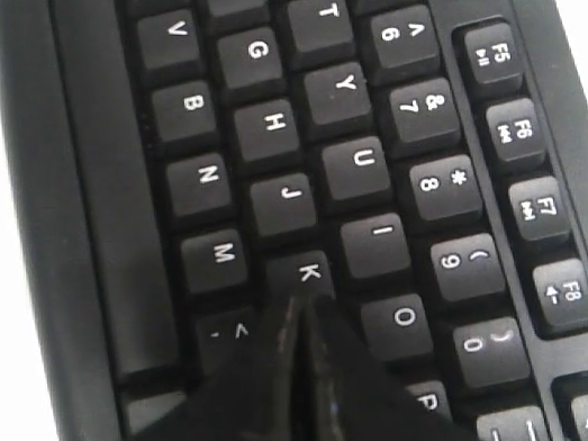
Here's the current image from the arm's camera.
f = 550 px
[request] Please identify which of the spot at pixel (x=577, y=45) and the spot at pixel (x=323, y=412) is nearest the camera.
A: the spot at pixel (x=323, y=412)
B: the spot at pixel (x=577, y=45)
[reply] A
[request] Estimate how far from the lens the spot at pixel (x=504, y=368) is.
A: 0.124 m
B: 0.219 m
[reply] A
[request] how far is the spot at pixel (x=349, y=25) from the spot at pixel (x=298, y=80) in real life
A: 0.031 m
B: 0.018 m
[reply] B
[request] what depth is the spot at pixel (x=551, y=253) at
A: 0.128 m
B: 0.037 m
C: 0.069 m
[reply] A
